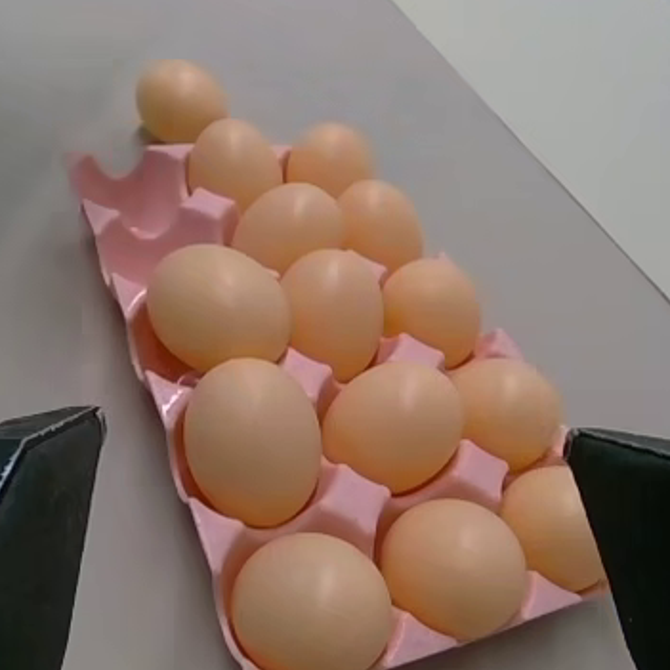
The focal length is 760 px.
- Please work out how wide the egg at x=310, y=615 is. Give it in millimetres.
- About 41 mm across.
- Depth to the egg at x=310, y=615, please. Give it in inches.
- 7.3 in from the camera.
